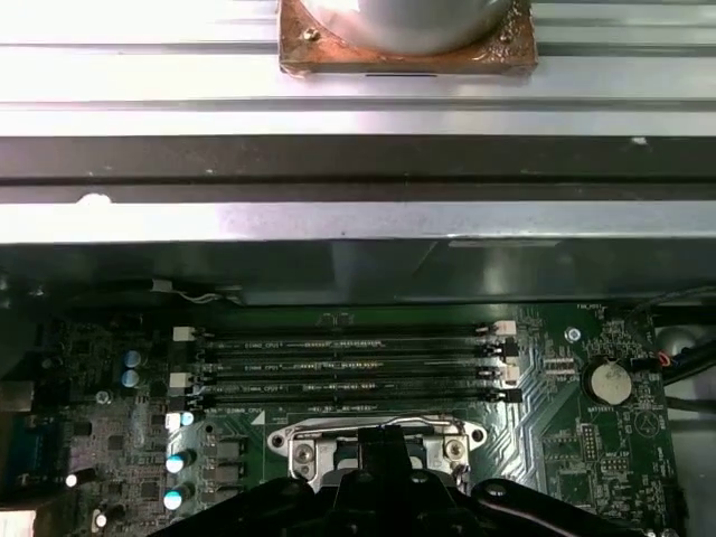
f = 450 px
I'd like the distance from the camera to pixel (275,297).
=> About 7.8 in from the camera.
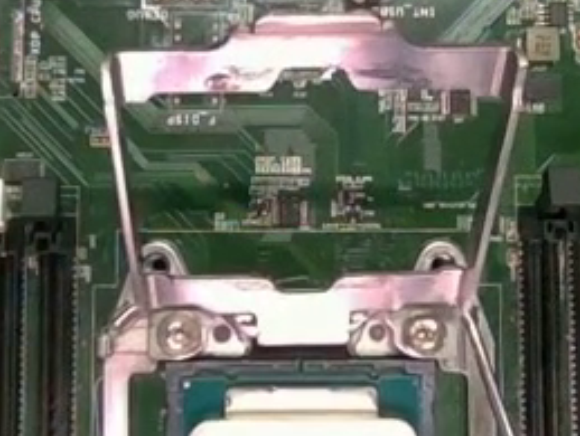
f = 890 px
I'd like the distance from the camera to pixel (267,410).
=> About 6.7 in from the camera.
